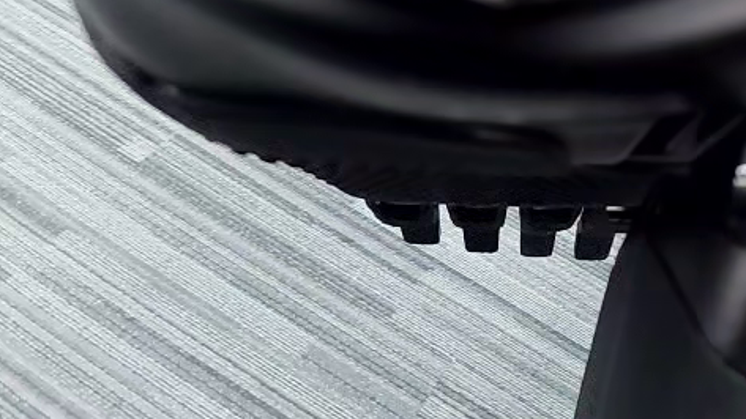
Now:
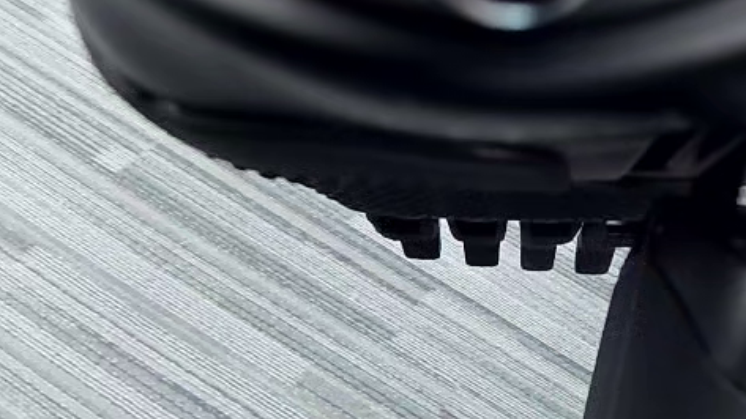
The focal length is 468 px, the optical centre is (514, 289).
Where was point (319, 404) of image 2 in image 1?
[322, 375]
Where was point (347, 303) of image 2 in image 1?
[350, 282]
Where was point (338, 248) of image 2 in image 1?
[342, 230]
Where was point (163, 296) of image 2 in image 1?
[180, 275]
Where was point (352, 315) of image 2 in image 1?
[354, 293]
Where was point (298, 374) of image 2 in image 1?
[303, 347]
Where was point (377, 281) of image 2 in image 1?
[379, 261]
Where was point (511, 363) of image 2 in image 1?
[506, 339]
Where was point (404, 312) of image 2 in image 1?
[404, 291]
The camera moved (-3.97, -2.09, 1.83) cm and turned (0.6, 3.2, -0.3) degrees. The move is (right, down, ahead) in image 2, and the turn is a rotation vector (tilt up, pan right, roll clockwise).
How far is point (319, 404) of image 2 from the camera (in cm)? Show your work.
Same point in image 1: (322, 375)
Lens distortion: small
Corrected for the turn = (322, 375) rotated by (-0.6, -3.2, 0.3) degrees = (290, 381)
Parallax in x = 290 - 319 = -29 px
Pixels from centre = 290 - 514 = -224 px
Depth = (focal length * move right - pixels from centre * move ahead) / parallax = (468 * (-3.97) - (-224) * 1.83) / (-29) = (-1857.96 - (-409.92)) / (-29) = -1448.04 / (-29) = 49.9 cm
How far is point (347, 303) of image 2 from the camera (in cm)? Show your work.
Same point in image 1: (350, 282)
Lens distortion: small
Corrected for the turn = (350, 282) rotated by (-0.6, -3.2, 0.3) degrees = (320, 286)
Parallax in x = 320 - 347 = -27 px
Pixels from centre = 320 - 514 = -194 px
Depth = (focal length * move right - pixels from centre * move ahead) / parallax = (468 * (-3.97) - (-194) * 1.83) / (-27) = (-1857.96 - (-355.02)) / (-27) = -1502.94 / (-27) = 55.7 cm
